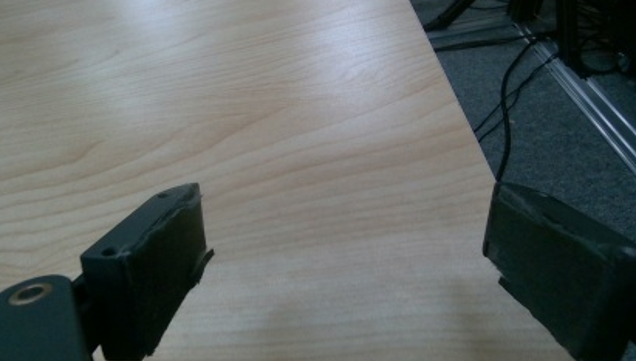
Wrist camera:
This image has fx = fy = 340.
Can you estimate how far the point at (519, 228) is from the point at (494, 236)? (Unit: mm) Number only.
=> 10
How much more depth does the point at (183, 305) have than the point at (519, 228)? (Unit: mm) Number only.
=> 48
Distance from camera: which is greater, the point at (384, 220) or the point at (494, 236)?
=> point at (384, 220)
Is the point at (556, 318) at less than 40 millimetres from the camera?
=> No.
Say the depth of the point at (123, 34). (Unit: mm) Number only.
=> 266
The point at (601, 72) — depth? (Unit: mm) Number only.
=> 1054
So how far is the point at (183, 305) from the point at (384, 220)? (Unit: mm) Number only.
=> 85
